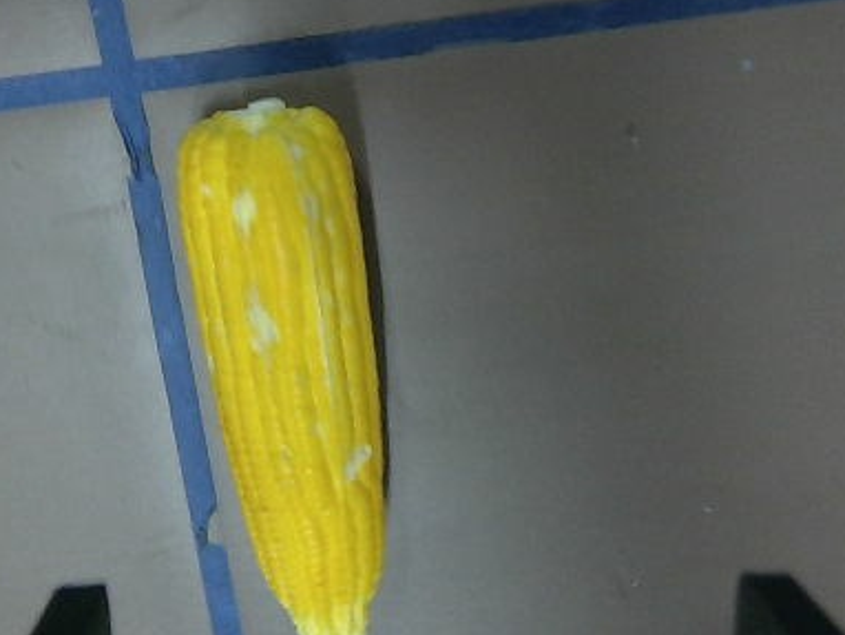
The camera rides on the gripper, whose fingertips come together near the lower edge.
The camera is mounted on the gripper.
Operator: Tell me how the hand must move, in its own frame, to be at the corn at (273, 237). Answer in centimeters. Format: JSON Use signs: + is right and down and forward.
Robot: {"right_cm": -3.0, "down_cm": -4.3, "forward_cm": 12.3}
